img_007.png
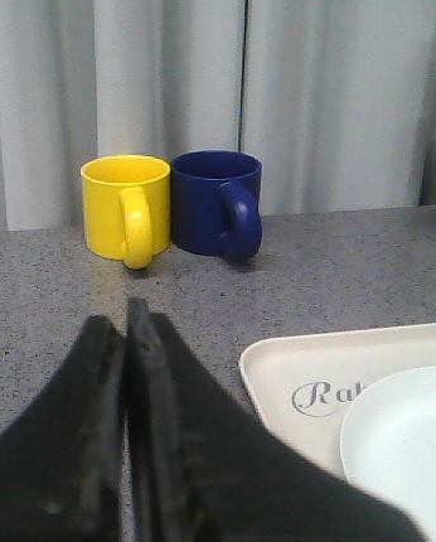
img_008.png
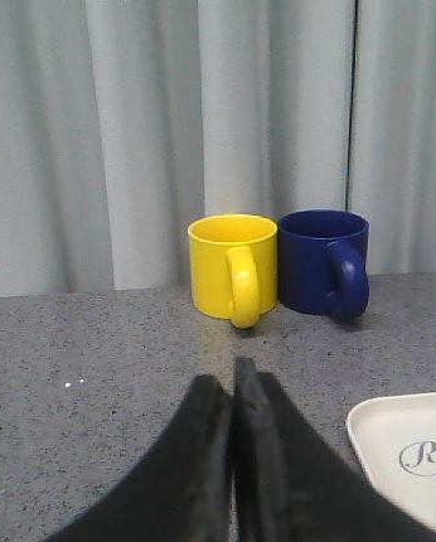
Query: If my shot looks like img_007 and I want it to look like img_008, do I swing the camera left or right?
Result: left
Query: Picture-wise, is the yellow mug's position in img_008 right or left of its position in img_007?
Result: right
